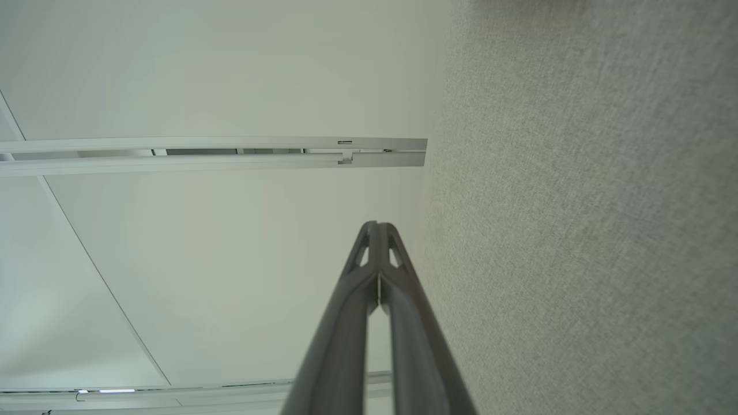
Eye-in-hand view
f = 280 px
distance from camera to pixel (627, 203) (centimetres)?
11.9 centimetres
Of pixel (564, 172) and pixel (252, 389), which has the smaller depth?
pixel (564, 172)
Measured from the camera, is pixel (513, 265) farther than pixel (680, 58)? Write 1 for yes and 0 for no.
1
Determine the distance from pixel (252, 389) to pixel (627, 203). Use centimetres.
118.1 centimetres
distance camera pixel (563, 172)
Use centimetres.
15.3 centimetres
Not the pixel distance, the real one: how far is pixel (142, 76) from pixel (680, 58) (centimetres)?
75.2 centimetres
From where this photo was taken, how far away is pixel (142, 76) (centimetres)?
54.8 centimetres
